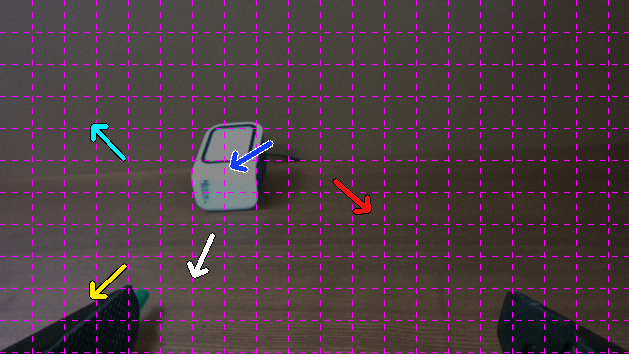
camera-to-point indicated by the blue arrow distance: 50 cm
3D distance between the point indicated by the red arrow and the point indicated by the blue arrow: 19 cm
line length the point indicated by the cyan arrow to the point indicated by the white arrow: 41 cm
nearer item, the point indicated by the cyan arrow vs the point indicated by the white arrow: the point indicated by the white arrow
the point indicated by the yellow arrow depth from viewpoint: 39 cm
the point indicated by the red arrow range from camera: 48 cm
